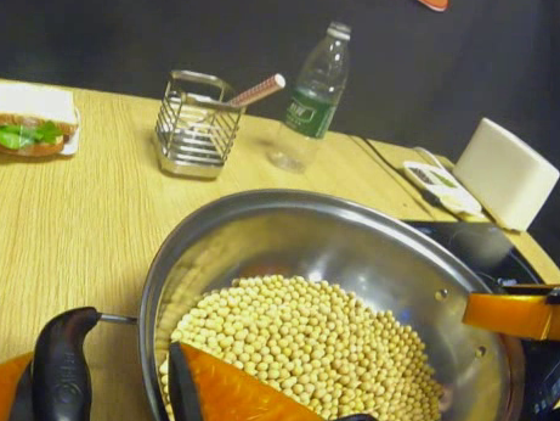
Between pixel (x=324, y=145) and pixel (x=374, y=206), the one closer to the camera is pixel (x=374, y=206).
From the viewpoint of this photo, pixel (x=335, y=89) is 0.511 m away.
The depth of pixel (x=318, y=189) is 0.536 m.
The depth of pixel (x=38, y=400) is 0.091 m.
